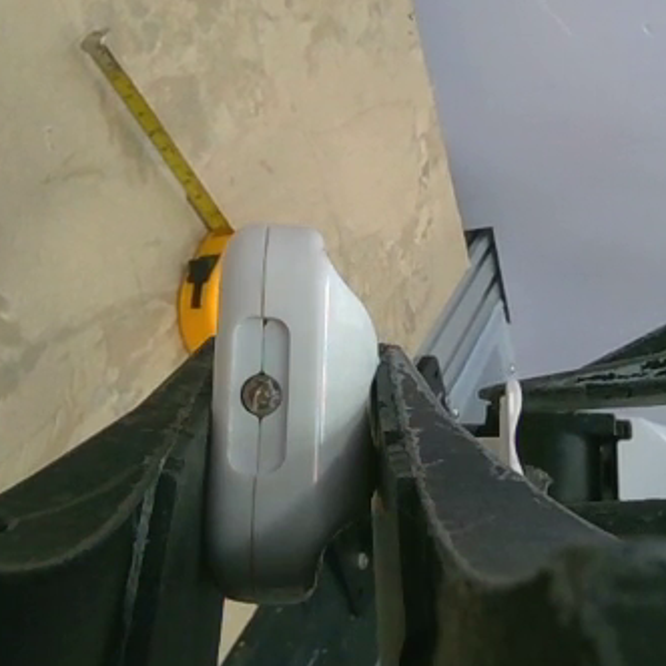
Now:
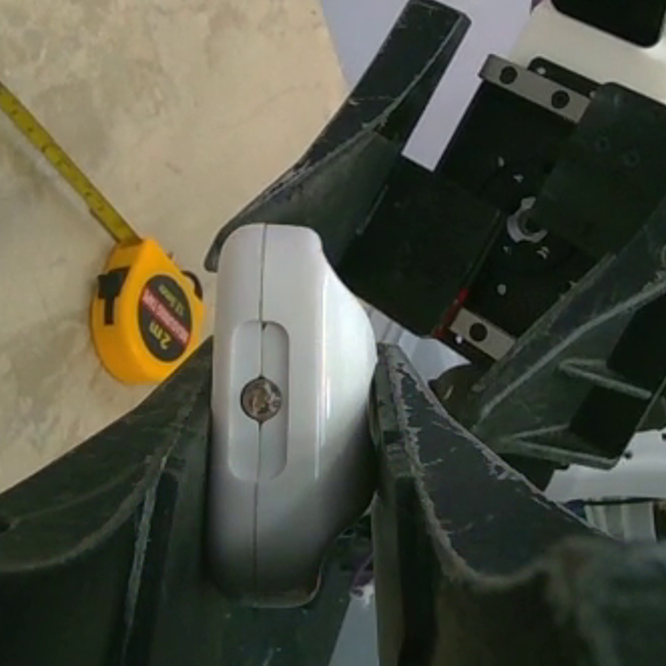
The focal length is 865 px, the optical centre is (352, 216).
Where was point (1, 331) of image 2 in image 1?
[97, 301]
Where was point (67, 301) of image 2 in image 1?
[158, 281]
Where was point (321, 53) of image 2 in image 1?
[414, 73]
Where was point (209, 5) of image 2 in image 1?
[313, 15]
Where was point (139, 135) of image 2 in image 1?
[238, 132]
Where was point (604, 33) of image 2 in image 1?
moved
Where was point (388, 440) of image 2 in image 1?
on the gripper
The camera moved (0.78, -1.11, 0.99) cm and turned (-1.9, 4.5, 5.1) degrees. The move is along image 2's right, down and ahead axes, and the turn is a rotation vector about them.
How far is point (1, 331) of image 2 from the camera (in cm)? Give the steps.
In image 1: (97, 301)
Lens distortion: small
Corrected for the turn = (97, 301) rotated by (1.9, -4.5, -5.1) degrees = (30, 300)
Shift in y = 300 − 331 = -31 px
Pixels from centre = 300 − 216 = 84 px
Depth = (focal length × move down − pixels from centre × move ahead) / shift = (865 × (-1.11) − 84 × 0.99) / (-31) = (-960.15 − 83.16) / (-31) = -1043.31 / (-31) = 33.7 cm
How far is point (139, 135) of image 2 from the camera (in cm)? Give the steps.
In image 1: (238, 132)
Lens distortion: small
Corrected for the turn = (238, 132) rotated by (1.9, -4.5, -5.1) degrees = (159, 115)
Shift in x = 159 − 139 = 20 px
Pixels from centre = 159 − 352 = -193 px
Depth = (focal length × move right − pixels from centre × move ahead) / shift = (865 × 0.78 − (-193) × 0.99) / 20 = (674.7 − (-191.07)) / 20 = 865.77 / 20 = 43.3 cm
